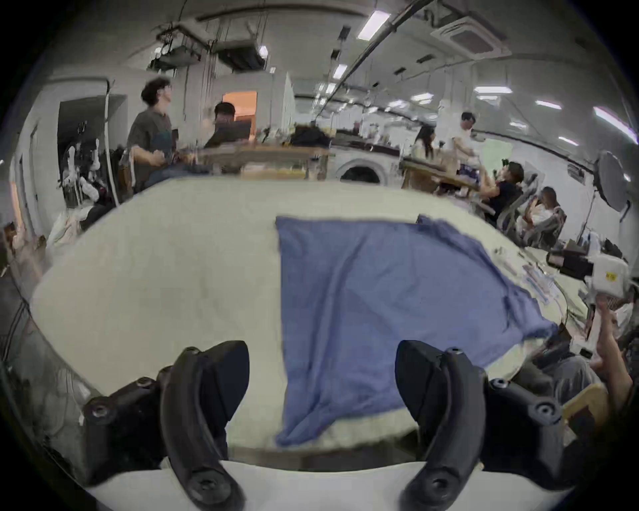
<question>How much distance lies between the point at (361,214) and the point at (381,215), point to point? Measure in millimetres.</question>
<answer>Approximately 79 millimetres.</answer>
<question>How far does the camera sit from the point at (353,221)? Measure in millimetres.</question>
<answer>516 millimetres or so.</answer>
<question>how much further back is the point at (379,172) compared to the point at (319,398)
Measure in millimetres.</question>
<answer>Roughly 1222 millimetres.</answer>
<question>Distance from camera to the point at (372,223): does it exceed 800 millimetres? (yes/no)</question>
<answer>no</answer>
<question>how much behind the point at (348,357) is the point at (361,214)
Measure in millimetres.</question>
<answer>411 millimetres, approximately.</answer>
